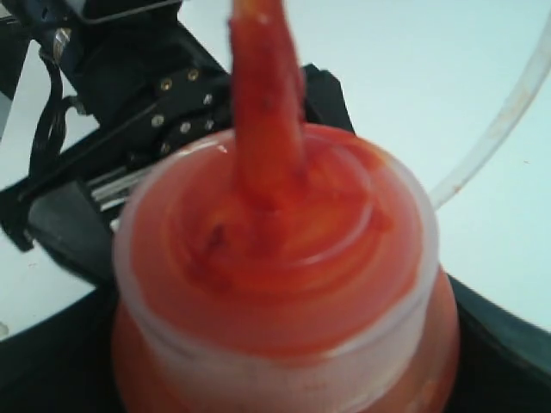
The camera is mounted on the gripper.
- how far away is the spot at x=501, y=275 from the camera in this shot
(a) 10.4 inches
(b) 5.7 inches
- a
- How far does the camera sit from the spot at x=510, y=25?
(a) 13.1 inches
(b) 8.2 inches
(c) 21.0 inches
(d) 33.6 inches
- c
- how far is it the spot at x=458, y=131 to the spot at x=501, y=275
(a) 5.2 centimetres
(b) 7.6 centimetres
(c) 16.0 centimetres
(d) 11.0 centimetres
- c
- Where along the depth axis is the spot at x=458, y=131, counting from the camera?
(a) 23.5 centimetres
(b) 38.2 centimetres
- b
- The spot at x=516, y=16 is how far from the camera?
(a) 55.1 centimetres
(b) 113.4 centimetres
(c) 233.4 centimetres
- a
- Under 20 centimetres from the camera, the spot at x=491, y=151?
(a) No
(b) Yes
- a
